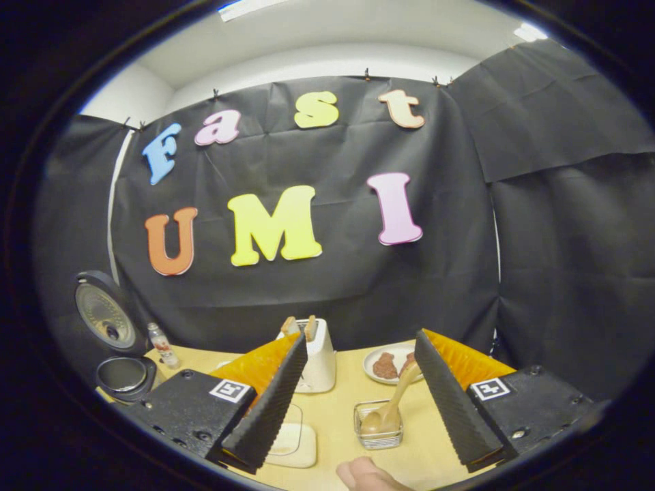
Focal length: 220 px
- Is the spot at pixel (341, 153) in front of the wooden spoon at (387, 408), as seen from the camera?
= no
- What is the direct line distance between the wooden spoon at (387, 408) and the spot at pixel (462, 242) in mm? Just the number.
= 767
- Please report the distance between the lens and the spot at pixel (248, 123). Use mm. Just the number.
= 821
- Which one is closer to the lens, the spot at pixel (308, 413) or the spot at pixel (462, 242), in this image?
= spot at pixel (308, 413)
